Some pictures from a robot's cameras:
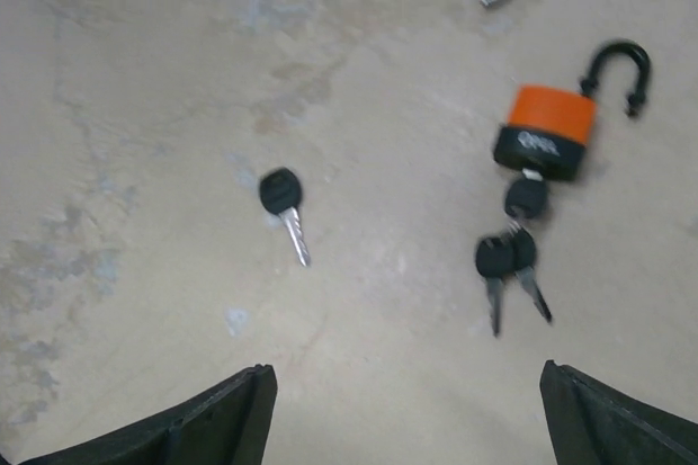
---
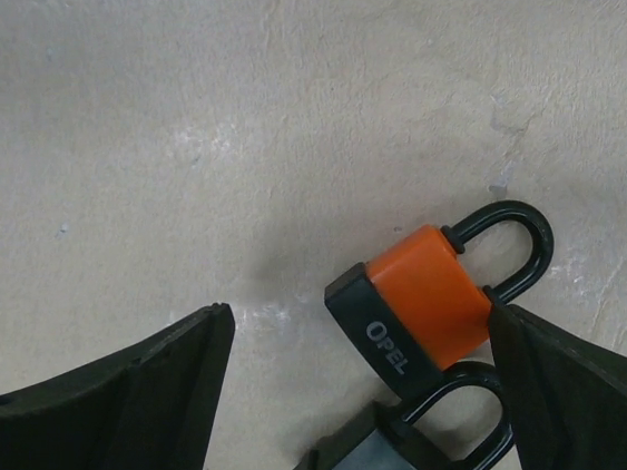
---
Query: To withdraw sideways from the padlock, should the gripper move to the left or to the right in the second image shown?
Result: left
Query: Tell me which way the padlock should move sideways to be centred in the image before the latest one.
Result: left
